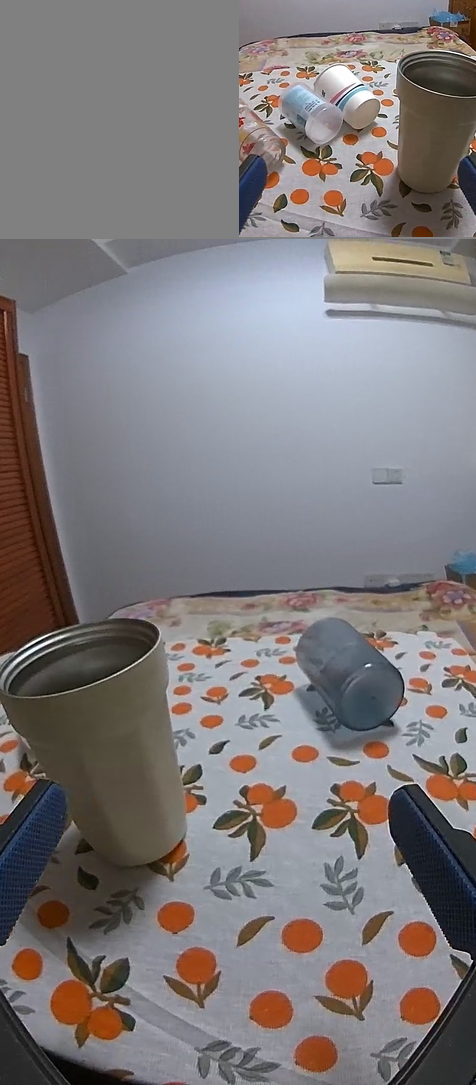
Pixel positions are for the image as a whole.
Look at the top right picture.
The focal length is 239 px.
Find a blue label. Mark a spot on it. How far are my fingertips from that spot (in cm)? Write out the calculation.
Where the fingertips would meet: pixel (363, 152), depth: about 13.1 cm
Blue label: pixel (300, 100), depth: about 30.0 cm
Forward = object depth - fingertip depth = 30.0 - 13.1 = 16.9 cm
Right of the fingertips: about -8.0 cm
Down from the fingertips: about -2.1 cm
Straight-line distance = sqrt(forward^2 + right^2 + down^2) = sqrt(16.9^2 + (-8.0)^2 + (-2.1)^2) = 18.8 cm
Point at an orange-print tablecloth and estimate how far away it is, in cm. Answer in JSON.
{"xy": [334, 220], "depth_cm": 20.9}
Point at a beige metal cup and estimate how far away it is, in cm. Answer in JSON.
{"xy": [441, 121], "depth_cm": 17.5}
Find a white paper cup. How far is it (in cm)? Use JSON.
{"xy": [346, 94], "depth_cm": 31.9}
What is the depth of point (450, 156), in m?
0.20
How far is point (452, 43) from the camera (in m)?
1.33
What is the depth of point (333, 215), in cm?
21.5
